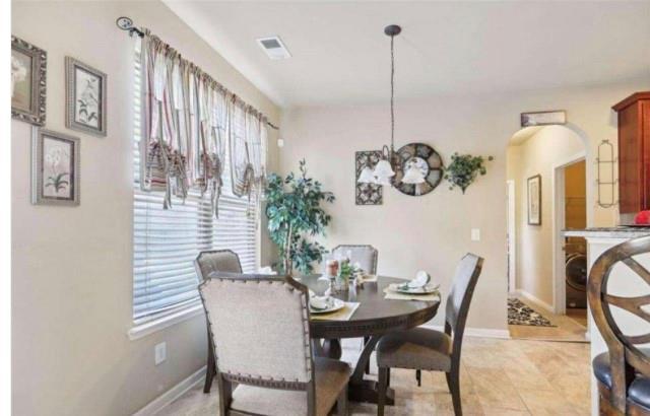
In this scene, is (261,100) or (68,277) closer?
(68,277)

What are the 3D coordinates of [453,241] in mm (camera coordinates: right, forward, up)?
(1473, 4266, -390)

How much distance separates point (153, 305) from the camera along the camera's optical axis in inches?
96.3

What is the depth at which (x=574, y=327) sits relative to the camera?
4.39 meters

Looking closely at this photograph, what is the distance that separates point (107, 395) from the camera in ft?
6.62

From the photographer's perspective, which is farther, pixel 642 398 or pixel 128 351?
pixel 128 351

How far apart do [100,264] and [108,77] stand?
1.03 m

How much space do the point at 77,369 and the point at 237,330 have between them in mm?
993

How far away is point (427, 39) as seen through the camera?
116 inches

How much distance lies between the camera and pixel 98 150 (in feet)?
6.54

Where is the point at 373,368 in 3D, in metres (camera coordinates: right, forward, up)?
(0.41, 3.14, -1.36)

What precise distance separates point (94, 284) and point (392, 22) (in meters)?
2.56

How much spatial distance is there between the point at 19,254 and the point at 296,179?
327 centimetres

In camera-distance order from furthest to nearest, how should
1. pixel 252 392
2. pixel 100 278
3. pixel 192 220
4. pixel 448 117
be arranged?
1. pixel 448 117
2. pixel 192 220
3. pixel 100 278
4. pixel 252 392

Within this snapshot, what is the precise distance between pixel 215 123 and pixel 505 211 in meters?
3.19

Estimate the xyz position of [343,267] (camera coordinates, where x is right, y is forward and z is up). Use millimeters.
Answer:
(128, 2541, -406)

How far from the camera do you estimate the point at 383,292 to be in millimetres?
2443

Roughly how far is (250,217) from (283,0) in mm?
2206

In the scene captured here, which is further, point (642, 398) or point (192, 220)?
point (192, 220)

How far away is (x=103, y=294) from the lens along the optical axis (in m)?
2.01

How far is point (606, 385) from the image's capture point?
119 centimetres

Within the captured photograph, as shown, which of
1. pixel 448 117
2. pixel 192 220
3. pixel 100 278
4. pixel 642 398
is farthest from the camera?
pixel 448 117

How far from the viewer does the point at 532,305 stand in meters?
5.57
